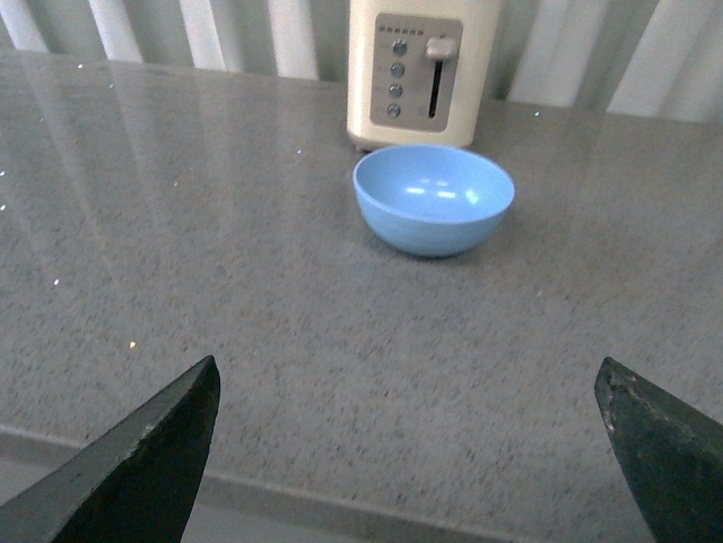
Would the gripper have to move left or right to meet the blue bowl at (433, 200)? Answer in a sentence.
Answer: With the gripper as reference, the blue bowl at (433, 200) sits to the right.
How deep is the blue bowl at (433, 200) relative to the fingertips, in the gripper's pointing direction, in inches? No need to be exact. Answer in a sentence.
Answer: Only counting the approach direction, the blue bowl at (433, 200) is forward of the fingertip plane by 13 in.
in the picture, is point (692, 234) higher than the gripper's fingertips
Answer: Yes.
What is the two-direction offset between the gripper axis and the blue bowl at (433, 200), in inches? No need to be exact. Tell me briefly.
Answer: The gripper should go 2 in right and 3 in down.
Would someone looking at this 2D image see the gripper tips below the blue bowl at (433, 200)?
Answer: Yes.
